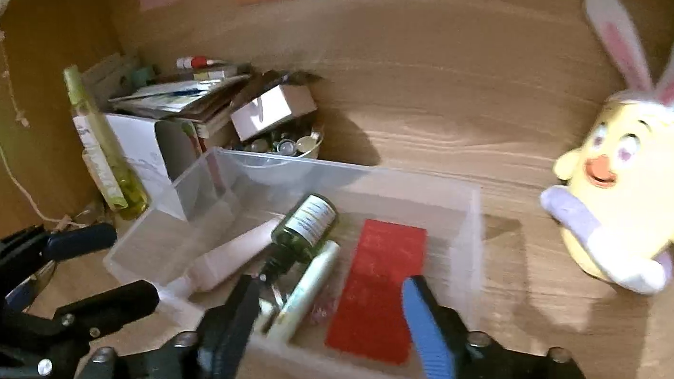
(1) Which 3D move takes the green bottle at [296, 239] to the red packet at [368, 326], stated as camera left/right, up/down and forward/back distances? No need to be exact.
Solution: right by 52 mm; down by 52 mm; back by 55 mm
(2) Does the green bottle come in wider than 80 mm?
Solution: no
(3) Measured from the camera's view, what's the offset of the green bottle at [296, 239] from the pale tube at [304, 293] in left/right, up/down and forward/back? No need to be exact.
Solution: left by 7 mm; up by 41 mm; forward by 14 mm
